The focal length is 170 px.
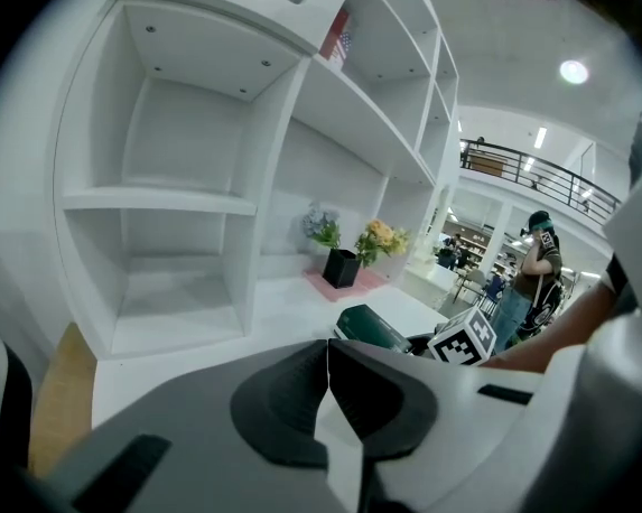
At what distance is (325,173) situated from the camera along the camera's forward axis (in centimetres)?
56.5

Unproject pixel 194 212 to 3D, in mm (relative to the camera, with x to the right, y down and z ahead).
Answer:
(-318, -113, 366)

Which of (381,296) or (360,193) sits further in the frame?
(360,193)

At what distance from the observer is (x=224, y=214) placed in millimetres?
415

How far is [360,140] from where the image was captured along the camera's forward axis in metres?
0.46

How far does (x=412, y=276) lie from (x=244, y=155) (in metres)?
1.29

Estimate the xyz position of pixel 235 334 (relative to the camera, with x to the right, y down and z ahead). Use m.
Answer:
(-0.174, 0.157, 0.304)

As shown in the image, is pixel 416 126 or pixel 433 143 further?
pixel 433 143

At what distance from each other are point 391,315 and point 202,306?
1.817 feet

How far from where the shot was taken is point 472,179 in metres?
2.93

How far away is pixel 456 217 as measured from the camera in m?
4.26

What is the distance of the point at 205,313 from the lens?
1.061 ft

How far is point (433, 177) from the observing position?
0.58 metres

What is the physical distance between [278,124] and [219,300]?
0.39 metres

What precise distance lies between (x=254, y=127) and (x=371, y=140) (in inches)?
12.99

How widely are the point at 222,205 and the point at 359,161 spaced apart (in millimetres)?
609

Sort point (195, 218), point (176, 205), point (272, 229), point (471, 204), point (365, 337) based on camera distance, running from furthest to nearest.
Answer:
point (471, 204), point (272, 229), point (195, 218), point (365, 337), point (176, 205)

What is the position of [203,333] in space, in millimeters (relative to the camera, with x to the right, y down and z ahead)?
(-232, 148, 277)

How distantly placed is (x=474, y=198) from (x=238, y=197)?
5.22 meters

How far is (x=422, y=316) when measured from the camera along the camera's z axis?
1.863 feet

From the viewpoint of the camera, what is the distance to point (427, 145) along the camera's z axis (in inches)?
24.00

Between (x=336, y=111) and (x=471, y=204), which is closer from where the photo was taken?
(x=336, y=111)

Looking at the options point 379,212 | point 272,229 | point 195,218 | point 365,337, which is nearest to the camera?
point 365,337
